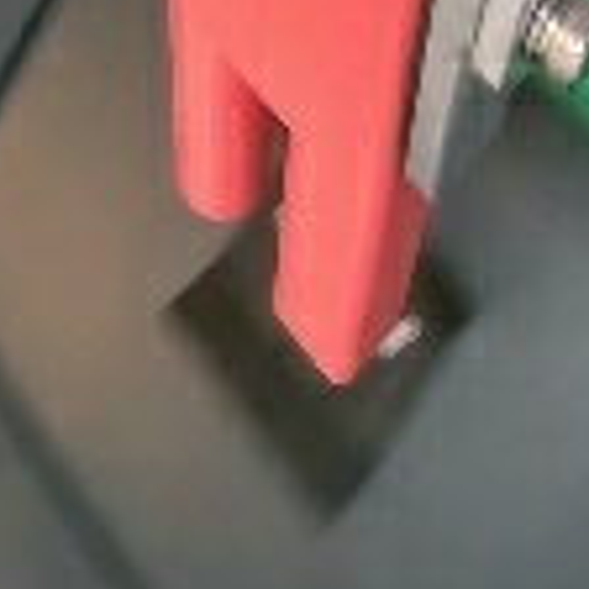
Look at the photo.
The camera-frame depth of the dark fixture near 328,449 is 43.0cm.
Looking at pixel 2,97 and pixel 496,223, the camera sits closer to pixel 496,223.
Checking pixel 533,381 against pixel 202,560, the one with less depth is pixel 533,381.
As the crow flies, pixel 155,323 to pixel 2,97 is 15.3cm.
